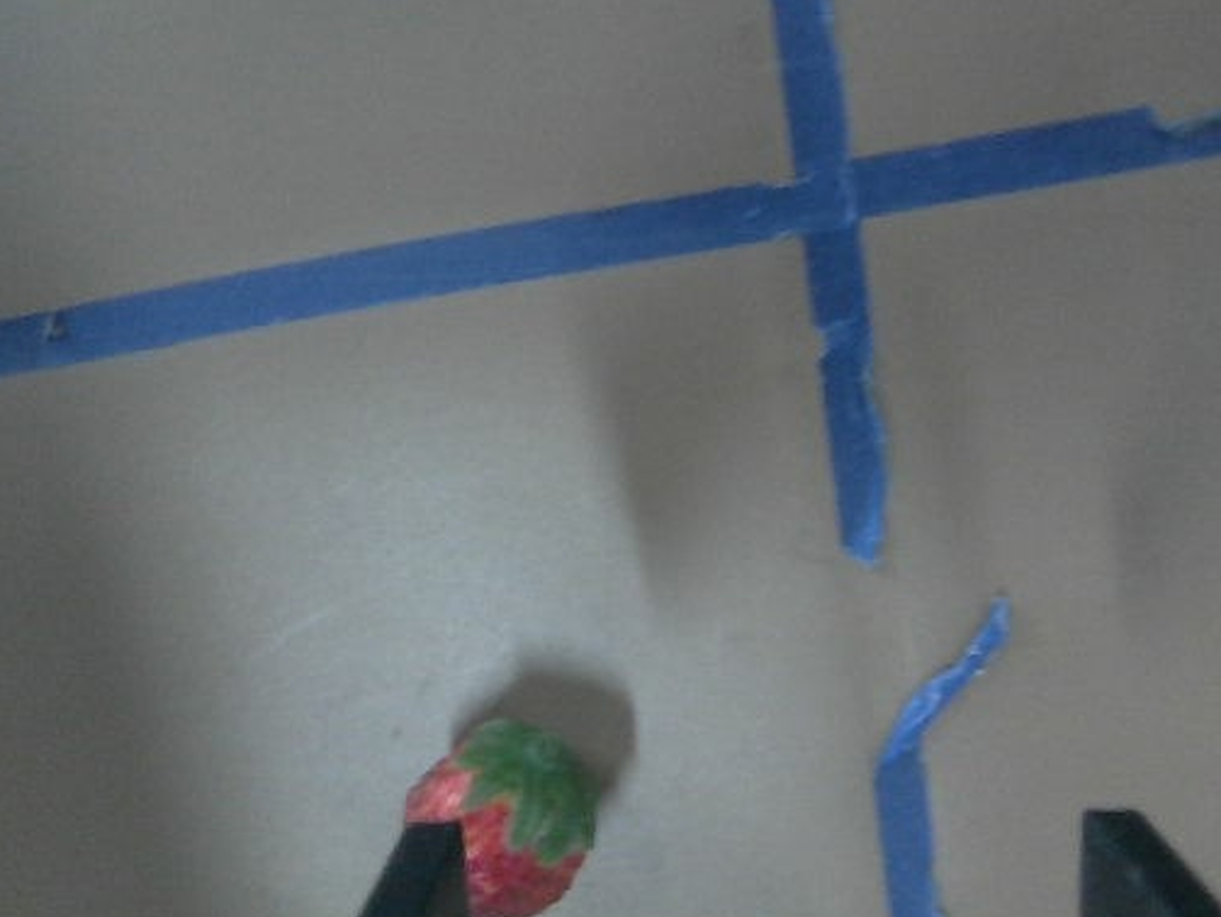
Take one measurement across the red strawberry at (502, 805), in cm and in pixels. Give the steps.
True size ≈ 3.3 cm
Opposite edges: (462, 742), (560, 896)
Size in the image = √((560 − 462)² + (896 − 742)²) = 183 px
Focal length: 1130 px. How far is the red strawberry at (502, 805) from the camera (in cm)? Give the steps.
Depth = focal length × true size / size in the image = 1130 × 3.3 / 183 = 20.4 cm
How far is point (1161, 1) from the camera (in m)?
0.18
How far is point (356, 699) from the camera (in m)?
0.21
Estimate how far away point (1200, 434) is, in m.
0.19
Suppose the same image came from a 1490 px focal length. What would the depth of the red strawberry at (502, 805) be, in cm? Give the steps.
Depth = focal length × true size / size in the image = 1490 × 3.3 / 183 = 26.9 cm
